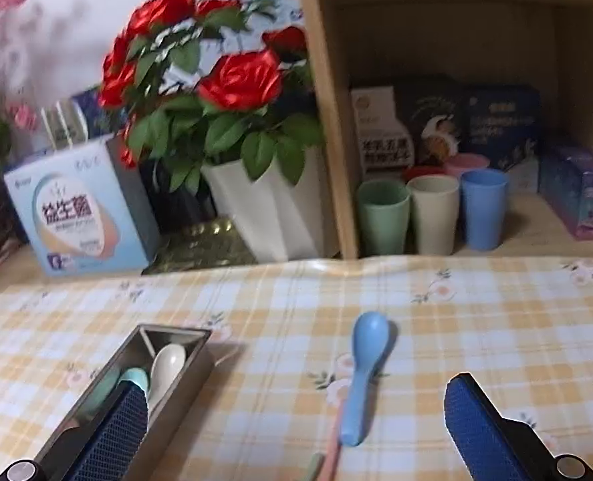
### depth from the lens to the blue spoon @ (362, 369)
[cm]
34.7 centimetres

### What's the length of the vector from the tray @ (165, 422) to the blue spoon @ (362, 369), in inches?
7.0 inches

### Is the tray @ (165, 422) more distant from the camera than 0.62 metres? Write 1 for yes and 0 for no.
0

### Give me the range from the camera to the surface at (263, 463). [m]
0.289 metres

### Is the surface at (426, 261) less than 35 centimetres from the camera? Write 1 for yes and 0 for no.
0

